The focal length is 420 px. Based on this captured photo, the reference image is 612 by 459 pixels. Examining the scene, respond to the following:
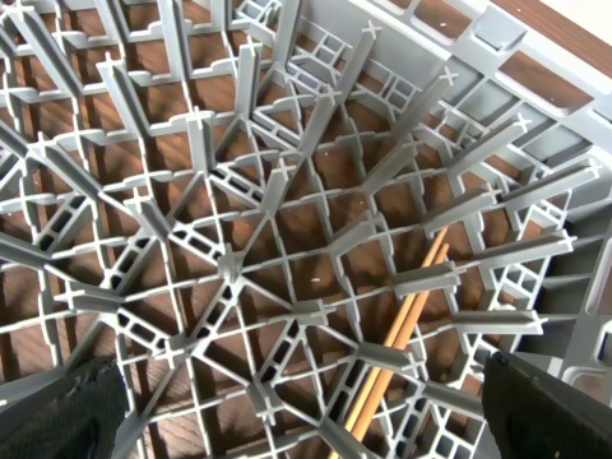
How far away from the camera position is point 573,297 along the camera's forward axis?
0.952 ft

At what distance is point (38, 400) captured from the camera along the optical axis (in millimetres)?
69

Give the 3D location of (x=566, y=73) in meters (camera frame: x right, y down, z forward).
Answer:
(0.167, -0.100, 0.266)

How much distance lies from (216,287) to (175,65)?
0.507ft

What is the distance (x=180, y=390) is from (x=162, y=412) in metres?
0.016

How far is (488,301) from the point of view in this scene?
12.32 inches

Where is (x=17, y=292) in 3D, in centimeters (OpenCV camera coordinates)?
(-18.6, 4.1, 26.1)

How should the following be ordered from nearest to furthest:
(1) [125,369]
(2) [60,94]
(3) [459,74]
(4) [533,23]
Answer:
(1) [125,369] → (2) [60,94] → (3) [459,74] → (4) [533,23]

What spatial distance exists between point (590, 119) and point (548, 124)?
30 mm

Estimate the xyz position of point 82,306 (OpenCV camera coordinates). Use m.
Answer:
(-0.127, 0.044, 0.230)

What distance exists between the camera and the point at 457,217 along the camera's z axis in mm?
276

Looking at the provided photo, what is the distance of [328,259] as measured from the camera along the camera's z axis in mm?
301

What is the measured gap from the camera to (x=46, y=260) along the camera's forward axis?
255 mm

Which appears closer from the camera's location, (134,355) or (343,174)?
(134,355)

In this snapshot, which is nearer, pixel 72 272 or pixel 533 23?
pixel 72 272

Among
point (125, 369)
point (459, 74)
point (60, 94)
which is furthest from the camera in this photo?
point (459, 74)

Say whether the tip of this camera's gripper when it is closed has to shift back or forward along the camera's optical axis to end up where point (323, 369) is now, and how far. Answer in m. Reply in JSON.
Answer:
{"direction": "forward", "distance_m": 0.176}

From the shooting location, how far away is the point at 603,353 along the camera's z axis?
245 millimetres

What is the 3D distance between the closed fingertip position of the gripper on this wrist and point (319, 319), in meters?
0.179

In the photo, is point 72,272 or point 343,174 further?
point 343,174

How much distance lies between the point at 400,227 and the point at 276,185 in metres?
0.124

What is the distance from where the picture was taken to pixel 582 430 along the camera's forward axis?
0.206ft

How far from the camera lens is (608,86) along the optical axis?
0.869 ft

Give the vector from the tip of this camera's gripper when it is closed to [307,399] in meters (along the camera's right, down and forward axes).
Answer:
(0.004, 0.080, 0.181)

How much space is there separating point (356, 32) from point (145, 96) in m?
0.165

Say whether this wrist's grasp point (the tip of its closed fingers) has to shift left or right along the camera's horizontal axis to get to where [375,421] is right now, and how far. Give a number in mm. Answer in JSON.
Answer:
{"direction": "right", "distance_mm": 49}

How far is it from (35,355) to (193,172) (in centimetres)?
15.3
